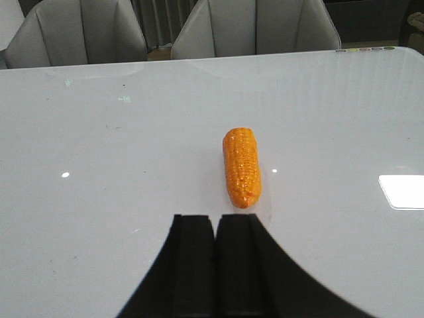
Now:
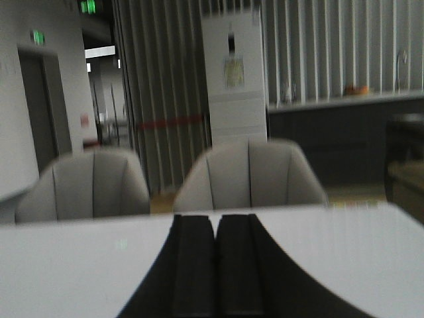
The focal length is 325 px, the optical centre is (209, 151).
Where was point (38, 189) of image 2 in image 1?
[24, 33]
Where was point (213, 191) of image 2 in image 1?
[215, 37]
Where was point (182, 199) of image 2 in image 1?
[181, 45]
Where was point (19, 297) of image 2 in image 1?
[20, 132]
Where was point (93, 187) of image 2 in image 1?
[83, 31]
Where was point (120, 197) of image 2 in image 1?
[114, 44]
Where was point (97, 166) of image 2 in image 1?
[85, 7]
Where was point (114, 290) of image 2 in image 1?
[115, 126]
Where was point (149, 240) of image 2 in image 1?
[147, 83]
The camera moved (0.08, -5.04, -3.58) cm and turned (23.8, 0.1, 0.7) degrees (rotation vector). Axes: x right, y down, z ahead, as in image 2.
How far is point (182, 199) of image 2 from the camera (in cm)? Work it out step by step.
Match in image 1: (181, 45)
Lens distortion: small
With the camera's turn undone = (181, 45) rotated by (-23.8, -0.1, -0.7) degrees = (181, 184)
Parallax in y = 184 − 199 = -15 px
Pixels from centre = 184 − 151 = 33 px
Depth = (focal length × move down − pixels from centre × move ahead) / parallax = (325 × (-5.04) − 33 × (-3.58)) / (-15) = (-1638 − (-118.14)) / (-15) = -1519.86 / (-15) = 101.3 cm
